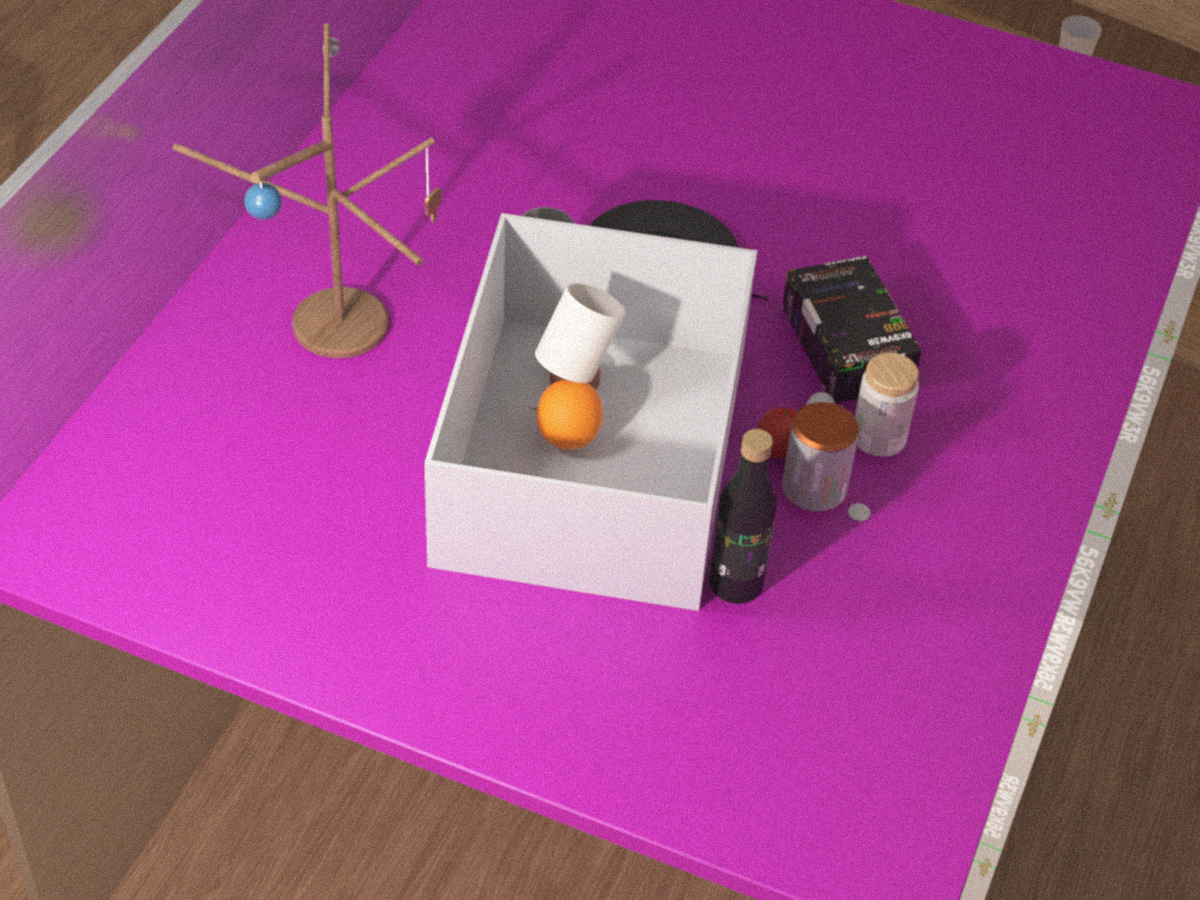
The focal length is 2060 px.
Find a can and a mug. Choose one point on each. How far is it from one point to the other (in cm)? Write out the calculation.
Can: pixel (820, 456), depth ≈ 226.2 cm
Mug: pixel (580, 332), depth ≈ 231.2 cm
Difference in the image plane ≈ 29.9 cm
Depth difference = 231.2 − 226.2 = 5.0 cm
Total distance = √(difference in the image plane² + depth difference²) = √(29.9² + 5.0²) = 30.3 cm
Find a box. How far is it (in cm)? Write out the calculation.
Location: (845, 322)
Edge pixels: (802, 345), (891, 298)
Size in pixels = √((891 − 802)² + (345 − 298)²) = 101 px
Real size ≈ 12.1 cm
Distance from the camera = focal length × real size ÷ size in pixels = 2060 × 12.1 ÷ 101 = 246.8 cm
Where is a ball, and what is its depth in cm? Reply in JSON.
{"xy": [263, 201], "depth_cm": 220.5}
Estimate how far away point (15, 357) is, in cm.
222.2
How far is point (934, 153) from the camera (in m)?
2.776
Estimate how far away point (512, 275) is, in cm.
246.0
